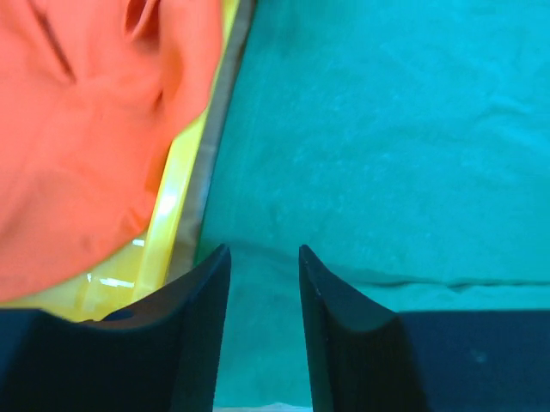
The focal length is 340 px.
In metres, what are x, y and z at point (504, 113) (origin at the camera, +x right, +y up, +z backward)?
(0.175, 0.074, -0.256)

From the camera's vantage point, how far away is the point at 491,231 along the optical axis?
0.823 feet

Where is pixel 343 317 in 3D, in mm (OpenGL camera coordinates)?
(14, -23, -71)

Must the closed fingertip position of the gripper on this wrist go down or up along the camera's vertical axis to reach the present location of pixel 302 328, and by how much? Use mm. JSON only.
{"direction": "down", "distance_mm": 59}

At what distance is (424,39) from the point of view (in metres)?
0.247

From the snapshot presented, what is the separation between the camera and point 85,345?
0.044 m

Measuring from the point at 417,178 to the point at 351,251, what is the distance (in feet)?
0.237

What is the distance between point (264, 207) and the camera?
22.1 centimetres

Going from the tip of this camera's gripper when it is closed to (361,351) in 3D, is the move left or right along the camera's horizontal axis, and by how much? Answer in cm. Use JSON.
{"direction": "right", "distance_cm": 1.8}

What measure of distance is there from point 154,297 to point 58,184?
0.139 m

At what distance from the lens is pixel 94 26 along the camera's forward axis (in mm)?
185

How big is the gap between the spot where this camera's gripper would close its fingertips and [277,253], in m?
0.073

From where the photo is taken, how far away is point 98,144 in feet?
0.622

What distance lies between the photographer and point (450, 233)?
244 millimetres

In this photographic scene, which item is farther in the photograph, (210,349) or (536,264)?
(536,264)

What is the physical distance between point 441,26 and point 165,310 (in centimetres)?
27.9

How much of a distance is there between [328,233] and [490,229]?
0.127m

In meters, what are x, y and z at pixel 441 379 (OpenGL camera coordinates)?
(0.014, -0.015, -0.029)

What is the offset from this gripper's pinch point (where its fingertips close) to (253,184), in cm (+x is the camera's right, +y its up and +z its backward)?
(-0.9, 3.6, -7.1)

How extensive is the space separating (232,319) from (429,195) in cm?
16.3

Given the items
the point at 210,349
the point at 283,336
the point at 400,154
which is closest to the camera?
the point at 210,349

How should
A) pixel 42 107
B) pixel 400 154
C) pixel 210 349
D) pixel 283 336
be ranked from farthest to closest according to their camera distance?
pixel 400 154 > pixel 283 336 > pixel 42 107 > pixel 210 349

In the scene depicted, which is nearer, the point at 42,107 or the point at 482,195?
the point at 42,107

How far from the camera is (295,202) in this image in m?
0.225

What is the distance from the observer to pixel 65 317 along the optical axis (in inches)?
7.58

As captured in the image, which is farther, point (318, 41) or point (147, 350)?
point (318, 41)

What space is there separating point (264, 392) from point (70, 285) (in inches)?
5.35
